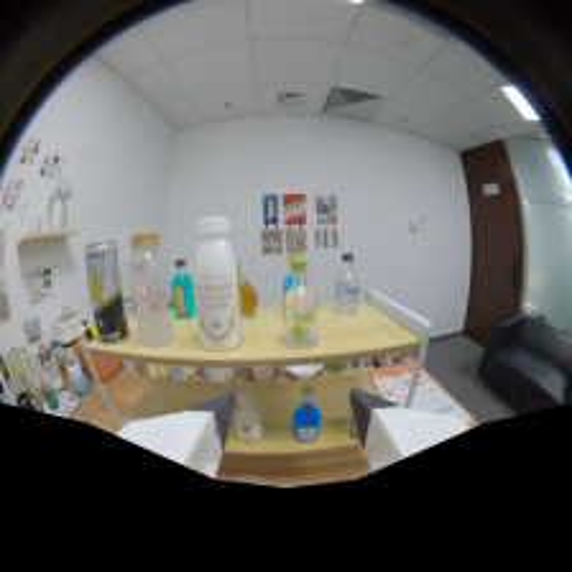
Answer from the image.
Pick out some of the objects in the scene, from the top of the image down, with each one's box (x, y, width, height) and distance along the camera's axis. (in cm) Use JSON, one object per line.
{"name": "white bottle", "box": [194, 217, 49, 133], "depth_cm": 22.7}
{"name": "clear plastic bottle", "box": [130, 232, 44, 115], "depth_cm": 23.1}
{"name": "black can", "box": [84, 240, 44, 102], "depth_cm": 22.1}
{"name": "clear glass bottle", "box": [335, 253, 25, 61], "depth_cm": 33.9}
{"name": "clear glass bottle", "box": [283, 260, 36, 90], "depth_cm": 23.5}
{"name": "blue bottle", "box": [171, 260, 26, 59], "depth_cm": 34.0}
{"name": "clear glass bottle", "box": [237, 260, 21, 59], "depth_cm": 35.1}
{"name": "blue bottle", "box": [294, 386, 28, 56], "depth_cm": 27.0}
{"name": "clear glass bottle", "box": [235, 388, 28, 56], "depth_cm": 26.8}

